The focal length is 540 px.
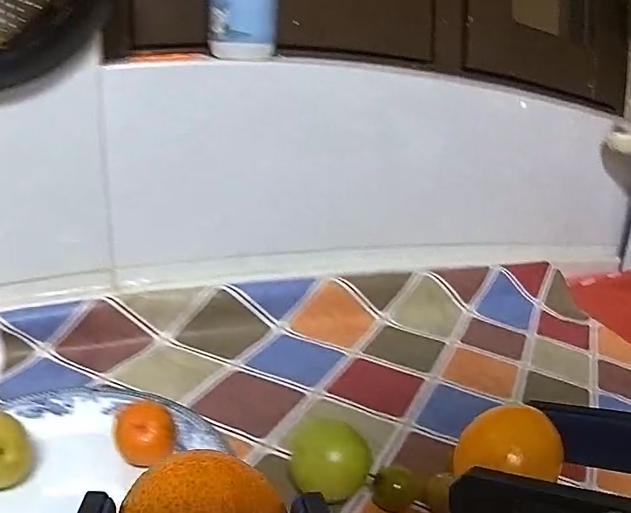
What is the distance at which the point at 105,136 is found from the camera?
42.3 centimetres

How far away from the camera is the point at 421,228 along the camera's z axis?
0.59 meters

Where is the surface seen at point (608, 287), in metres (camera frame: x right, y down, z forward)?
(0.422, 0.022, 0.688)

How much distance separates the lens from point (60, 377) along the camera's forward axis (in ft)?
1.30

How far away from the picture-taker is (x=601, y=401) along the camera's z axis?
0.44m

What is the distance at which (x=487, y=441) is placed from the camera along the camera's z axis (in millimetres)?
140

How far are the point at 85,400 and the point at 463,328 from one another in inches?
14.87

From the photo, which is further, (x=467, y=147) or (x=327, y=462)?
(x=467, y=147)

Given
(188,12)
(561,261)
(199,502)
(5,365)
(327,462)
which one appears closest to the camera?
(199,502)

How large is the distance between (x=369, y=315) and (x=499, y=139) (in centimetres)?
26.1

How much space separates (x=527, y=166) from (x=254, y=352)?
16.01 inches

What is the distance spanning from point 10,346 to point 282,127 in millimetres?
315

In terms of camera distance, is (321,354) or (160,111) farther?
(321,354)

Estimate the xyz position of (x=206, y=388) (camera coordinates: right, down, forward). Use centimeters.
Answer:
(-8.4, 10.2, 40.1)

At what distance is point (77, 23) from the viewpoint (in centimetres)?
36.1

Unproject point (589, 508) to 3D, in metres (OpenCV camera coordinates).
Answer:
(0.069, 0.054, 0.106)

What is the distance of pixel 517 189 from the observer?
624mm

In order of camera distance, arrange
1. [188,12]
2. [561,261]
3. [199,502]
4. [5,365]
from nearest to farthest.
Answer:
1. [199,502]
2. [5,365]
3. [188,12]
4. [561,261]

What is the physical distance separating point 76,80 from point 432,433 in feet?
1.29

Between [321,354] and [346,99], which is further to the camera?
[346,99]

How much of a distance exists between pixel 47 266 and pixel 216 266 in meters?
0.16

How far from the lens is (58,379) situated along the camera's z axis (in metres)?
0.39

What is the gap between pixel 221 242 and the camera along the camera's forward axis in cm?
49.9
